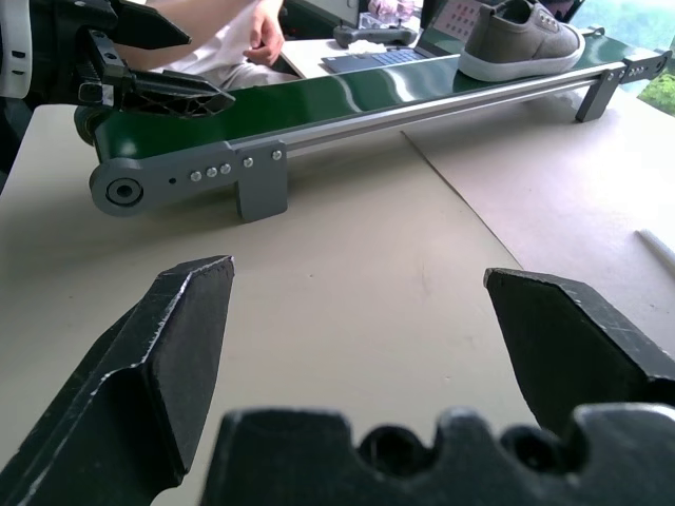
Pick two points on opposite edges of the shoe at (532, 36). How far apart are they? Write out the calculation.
Physical size ≈ 11.7 cm
Opposite edges: (465, 46), (577, 30)
Size in the image = √((577 − 465)² + (46 − 30)²) = 113 px
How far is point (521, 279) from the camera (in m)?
0.09
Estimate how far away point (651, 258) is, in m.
0.35
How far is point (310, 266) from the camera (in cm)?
31.7
